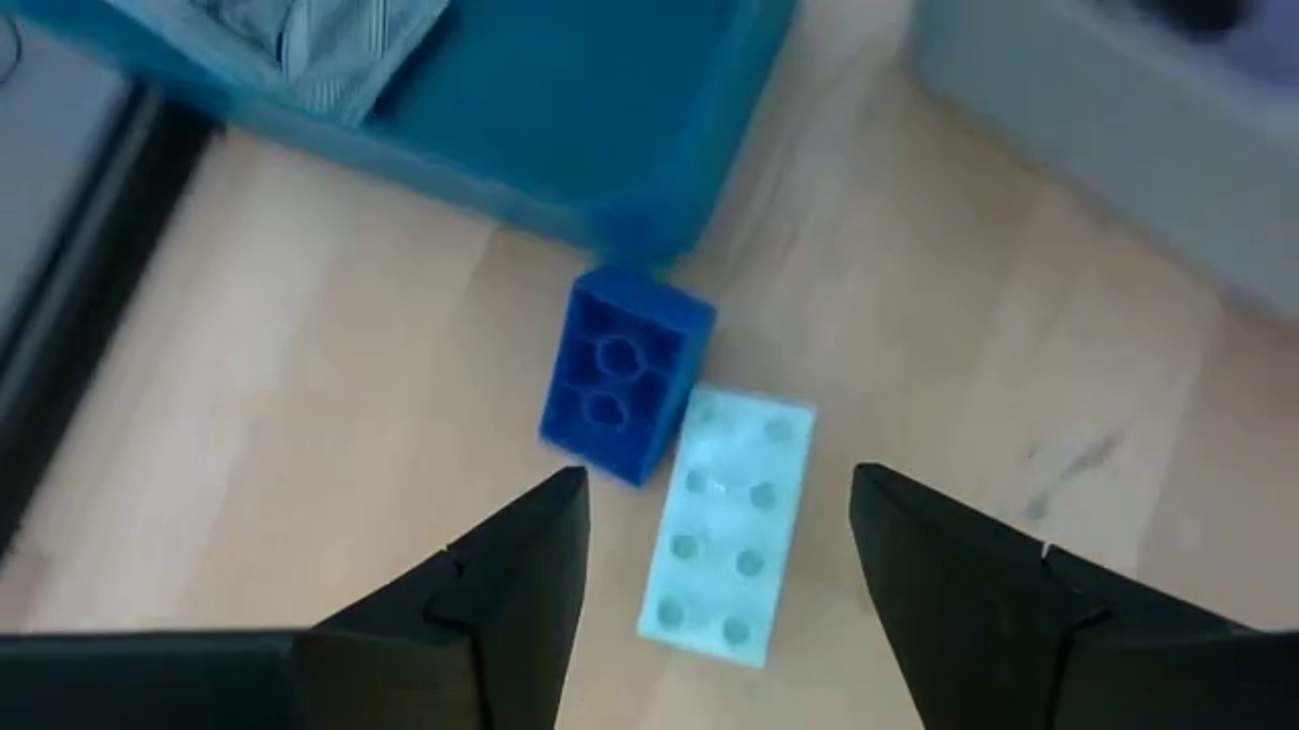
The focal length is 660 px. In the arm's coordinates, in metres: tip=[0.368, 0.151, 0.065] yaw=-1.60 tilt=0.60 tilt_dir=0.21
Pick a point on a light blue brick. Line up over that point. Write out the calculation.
Light blue brick: pixel (711, 605)
Where the gripper would land: (732, 498)
Error right in the picture ≈ -0.006 m
Error up in the picture ≈ -0.025 m
Picture right, in the arm's axes = (cos(yaw), sin(yaw)) = (cos(-1.60), sin(-1.60)) = (-0.029, -1.000)
Picture up, in the arm's axes = (-sin(yaw), cos(yaw)) = (1.000, -0.029)
Move = error right × picture right + error up × picture up = -0.006 × (-0.029, -1.000) + (-0.025) × (1.000, -0.029) = (-0.025, 0.007) m
New position = tip + move = (0.368, 0.151) + (-0.025, 0.007) = (0.343, 0.158) m
Length of the move = √((-0.025)² + 0.007²) = 0.026 m
Already lined up (within 0.02 m)? 0.026 ≥ 0.02, so no
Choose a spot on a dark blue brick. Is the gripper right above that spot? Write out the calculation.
Dark blue brick: pixel (638, 325)
Where the gripper would land: (732, 498)
Error right in the picture ≈ -0.020 m
Error up in the picture ≈ 0.040 m
Picture right, in the arm's axes = (cos(yaw), sin(yaw)) = (cos(-1.60), sin(-1.60)) = (-0.029, -1.000)
Picture up, in the arm's axes = (-sin(yaw), cos(yaw)) = (1.000, -0.029)
Move = error right × picture right + error up × picture up = -0.020 × (-0.029, -1.000) + 0.040 × (1.000, -0.029) = (0.041, 0.019) m
New position = tip + move = (0.368, 0.151) + (0.041, 0.019) = (0.409, 0.170) m
Length of the move = √(0.041² + 0.019²) = 0.045 m
Lined up (within 0.02 m)? 0.045 ≥ 0.02, so no
